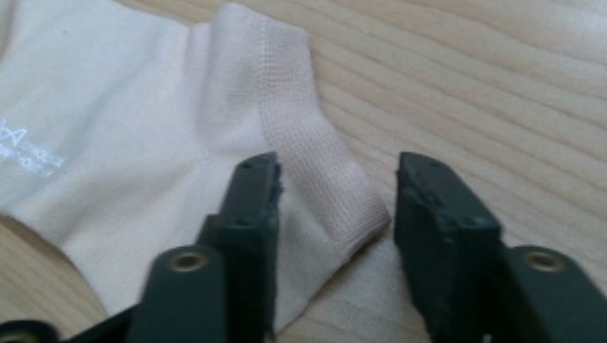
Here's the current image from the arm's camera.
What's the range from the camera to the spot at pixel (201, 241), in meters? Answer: 0.075 meters
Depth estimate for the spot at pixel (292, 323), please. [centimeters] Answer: 10.5 centimeters
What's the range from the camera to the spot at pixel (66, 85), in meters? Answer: 0.138 meters
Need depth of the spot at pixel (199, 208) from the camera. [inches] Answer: 4.1 inches
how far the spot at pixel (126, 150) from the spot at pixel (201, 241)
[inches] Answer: 2.0 inches
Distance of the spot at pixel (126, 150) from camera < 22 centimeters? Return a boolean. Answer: true
